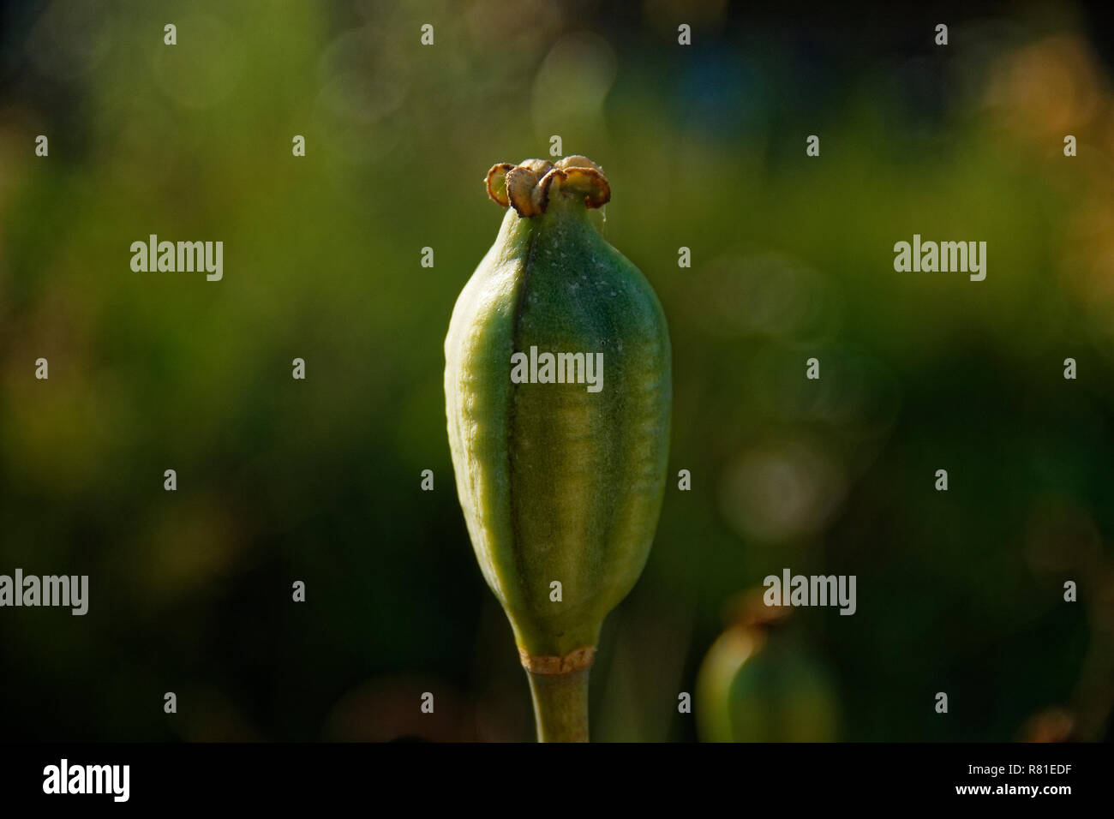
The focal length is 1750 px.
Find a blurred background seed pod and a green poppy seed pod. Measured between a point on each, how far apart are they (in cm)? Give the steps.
Blurred background seed pod: pixel (764, 684), depth ~ 19.5 cm
Green poppy seed pod: pixel (556, 423), depth ~ 15.8 cm
Offset in the image plane ~ 3.7 cm
Depth offset = 19.5 - 15.8 = 3.7 cm
Distance = sqrt(offset in the image plane**2 + depth offset**2) = sqrt(3.7**2 + 3.7**2) = 5.2 cm
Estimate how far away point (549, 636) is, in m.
0.167
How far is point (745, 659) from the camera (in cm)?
19.8
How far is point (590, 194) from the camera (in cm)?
16.7
